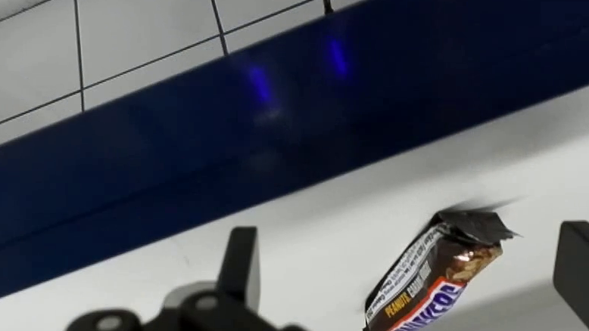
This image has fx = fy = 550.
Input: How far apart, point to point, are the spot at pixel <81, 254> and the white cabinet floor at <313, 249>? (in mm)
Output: 95 mm.
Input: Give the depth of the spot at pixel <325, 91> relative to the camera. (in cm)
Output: 21.2 cm.
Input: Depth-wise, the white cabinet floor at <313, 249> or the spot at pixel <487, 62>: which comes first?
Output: The spot at pixel <487, 62>.
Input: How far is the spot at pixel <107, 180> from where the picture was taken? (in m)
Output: 0.219 m.
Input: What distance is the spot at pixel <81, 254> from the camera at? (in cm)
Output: 20.8 cm.
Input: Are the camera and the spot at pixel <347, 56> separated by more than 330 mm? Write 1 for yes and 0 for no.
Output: 0
